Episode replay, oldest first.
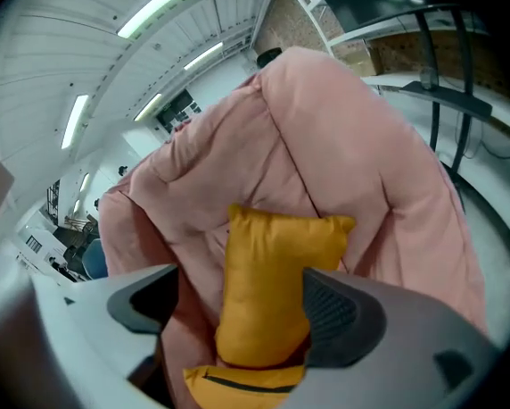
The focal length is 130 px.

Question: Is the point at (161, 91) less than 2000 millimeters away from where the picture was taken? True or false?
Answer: false

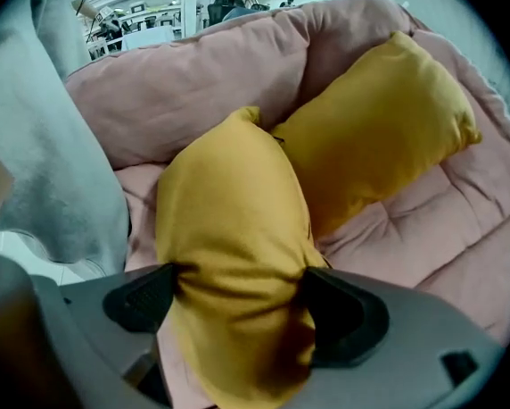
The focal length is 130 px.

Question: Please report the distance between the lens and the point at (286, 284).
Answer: Estimated at 78 millimeters.

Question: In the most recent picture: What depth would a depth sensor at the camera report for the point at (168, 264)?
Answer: Around 79 millimeters.

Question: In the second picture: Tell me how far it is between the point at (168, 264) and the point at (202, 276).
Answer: Straight line: 27 millimeters.

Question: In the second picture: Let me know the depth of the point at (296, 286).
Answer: Approximately 80 millimeters.

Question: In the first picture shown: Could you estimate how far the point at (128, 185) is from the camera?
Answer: The depth is 250 millimeters.

